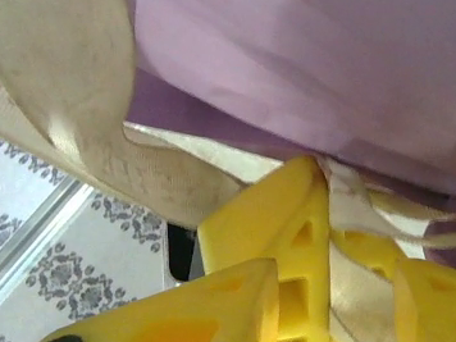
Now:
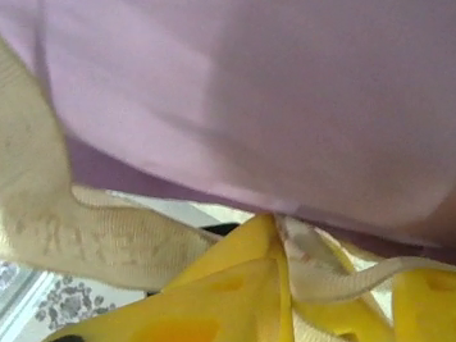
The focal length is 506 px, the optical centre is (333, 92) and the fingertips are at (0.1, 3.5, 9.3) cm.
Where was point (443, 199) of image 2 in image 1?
out of view
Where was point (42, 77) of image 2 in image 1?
[130, 0]
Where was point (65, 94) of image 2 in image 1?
[148, 17]
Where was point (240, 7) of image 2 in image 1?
out of view
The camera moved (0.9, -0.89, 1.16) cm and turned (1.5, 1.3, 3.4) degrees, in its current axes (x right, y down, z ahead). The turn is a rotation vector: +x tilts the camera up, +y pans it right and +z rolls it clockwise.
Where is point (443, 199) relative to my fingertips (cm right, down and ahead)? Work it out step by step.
Match in image 1: out of view, so can't triangulate
Depth by eye ≈ 8.0 cm
Right of the camera = (x - centre x) × depth / focal length = (443 - 333) × 8.0 / 506 = 1.7 cm
Down from the camera = (y - centre y) × depth / focal length = (199 - 92) × 8.0 / 506 = 1.7 cm
From the fingertips = (right, down, depth) - fingertips = (1.7, 1.7, 8.0) - (0.1, 3.5, 9.3) = (1.6, -1.8, -1.3) cm
If I closed now, would that point be between the fingertips? no
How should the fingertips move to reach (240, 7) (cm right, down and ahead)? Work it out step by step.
Match in image 1: out of view, so can't triangulate
Depth by eye ≈ 7.8 cm
Right of the camera = (x - centre x) × depth / focal length = (240 - 333) × 7.8 / 506 = -1.4 cm
Down from the camera = (y - centre y) × depth / focal length = (7 - 92) × 7.8 / 506 = -1.3 cm
From the fingertips = (right, down, depth) - fingertips = (-1.4, -1.3, 7.8) - (0.1, 3.5, 9.3) = (-1.5, -4.8, -1.5) cm
If I closed now, would that point be between the fingertips? no
